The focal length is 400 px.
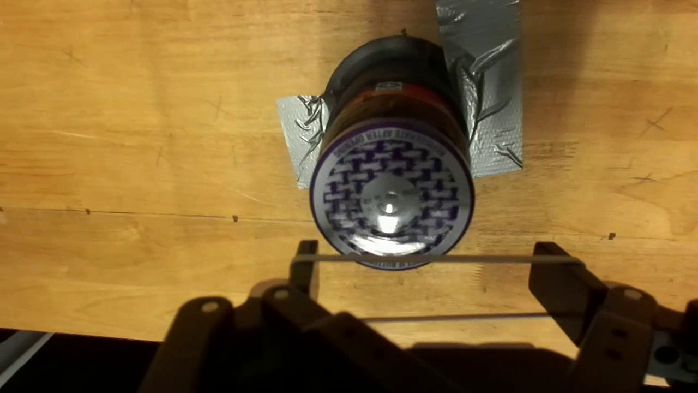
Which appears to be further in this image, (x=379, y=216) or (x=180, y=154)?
(x=180, y=154)

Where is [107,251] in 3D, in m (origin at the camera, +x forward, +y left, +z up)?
(0.362, 0.220, -0.048)

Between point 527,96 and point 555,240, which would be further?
point 555,240

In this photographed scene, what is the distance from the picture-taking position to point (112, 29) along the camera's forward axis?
275 millimetres

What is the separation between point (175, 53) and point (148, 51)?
0.020 meters

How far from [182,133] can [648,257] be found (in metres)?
0.363

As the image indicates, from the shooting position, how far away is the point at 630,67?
0.248 m

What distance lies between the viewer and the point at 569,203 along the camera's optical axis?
0.291 meters

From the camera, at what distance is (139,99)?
0.295 m

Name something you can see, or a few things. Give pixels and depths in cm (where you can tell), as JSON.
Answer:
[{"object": "jar", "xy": [393, 174], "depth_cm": 15.8}, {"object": "lid", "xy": [393, 197], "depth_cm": 16.2}, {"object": "rubber band", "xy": [479, 260]}]

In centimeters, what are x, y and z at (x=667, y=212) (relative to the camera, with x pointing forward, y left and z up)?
(28.5, -22.5, -1.0)

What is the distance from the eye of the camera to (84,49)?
0.284 metres

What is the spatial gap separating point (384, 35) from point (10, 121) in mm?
300

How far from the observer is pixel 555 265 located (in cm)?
14.2

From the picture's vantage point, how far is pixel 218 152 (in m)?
0.306

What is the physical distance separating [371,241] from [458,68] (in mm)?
147

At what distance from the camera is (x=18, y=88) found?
30.3cm

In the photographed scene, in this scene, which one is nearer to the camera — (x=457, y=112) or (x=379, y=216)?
(x=379, y=216)
